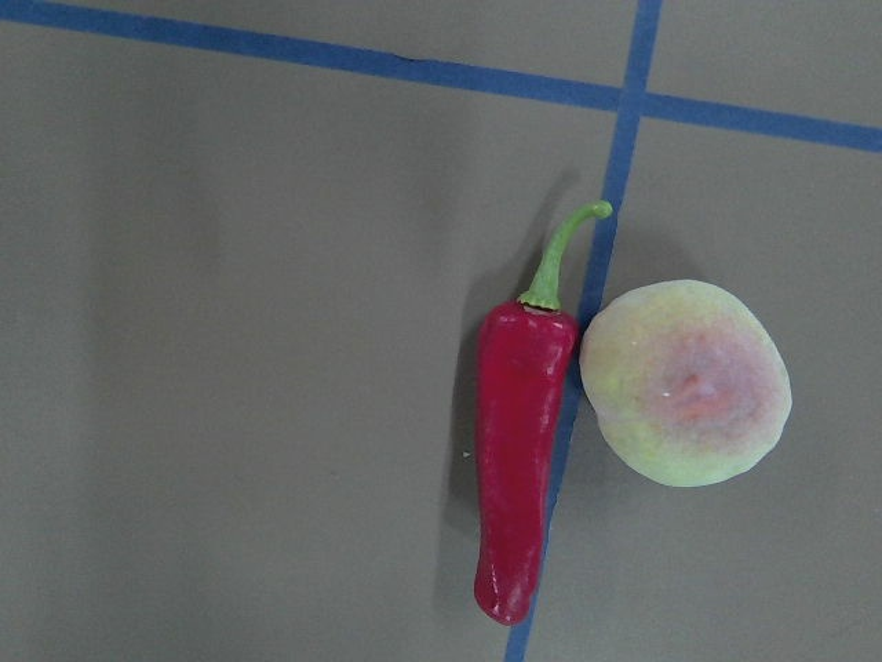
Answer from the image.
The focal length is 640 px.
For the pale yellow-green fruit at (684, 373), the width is 2.7 in.
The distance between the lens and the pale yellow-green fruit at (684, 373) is 8.9 in.
